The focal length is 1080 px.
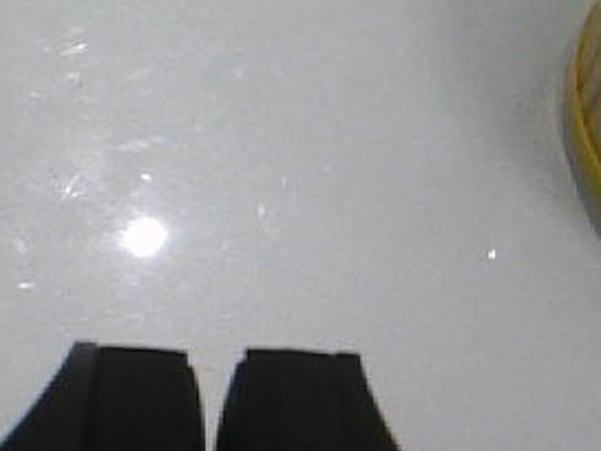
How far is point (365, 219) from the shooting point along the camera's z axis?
1.380 ft

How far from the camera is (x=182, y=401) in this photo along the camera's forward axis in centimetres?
10.0

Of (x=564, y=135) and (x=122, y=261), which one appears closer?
(x=122, y=261)

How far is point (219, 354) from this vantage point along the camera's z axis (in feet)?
1.260

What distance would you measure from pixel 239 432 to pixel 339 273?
31.0 centimetres

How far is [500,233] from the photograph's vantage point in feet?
1.392

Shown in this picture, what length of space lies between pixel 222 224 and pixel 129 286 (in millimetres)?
44

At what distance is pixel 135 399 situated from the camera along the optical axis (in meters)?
0.100

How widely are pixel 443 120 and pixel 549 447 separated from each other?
0.139 meters

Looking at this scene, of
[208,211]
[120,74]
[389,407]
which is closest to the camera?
[389,407]

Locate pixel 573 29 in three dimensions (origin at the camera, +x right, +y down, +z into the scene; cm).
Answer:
(11.9, -8.6, 48.5)

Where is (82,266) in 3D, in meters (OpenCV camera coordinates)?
(-0.080, 0.015, 0.394)

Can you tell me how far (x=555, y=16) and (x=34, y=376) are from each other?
27.7cm

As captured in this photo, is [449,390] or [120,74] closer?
[449,390]

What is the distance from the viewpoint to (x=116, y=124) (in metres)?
0.429

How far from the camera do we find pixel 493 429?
382 mm

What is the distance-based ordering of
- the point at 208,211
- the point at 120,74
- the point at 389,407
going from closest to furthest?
the point at 389,407 → the point at 208,211 → the point at 120,74

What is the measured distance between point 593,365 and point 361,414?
0.316 meters

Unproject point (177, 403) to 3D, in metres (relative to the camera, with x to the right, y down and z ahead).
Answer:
(-0.011, 0.016, 0.100)

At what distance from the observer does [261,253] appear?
0.407 m

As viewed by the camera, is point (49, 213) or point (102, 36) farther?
point (102, 36)

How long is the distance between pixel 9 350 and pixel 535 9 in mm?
273

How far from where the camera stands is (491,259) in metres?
0.418
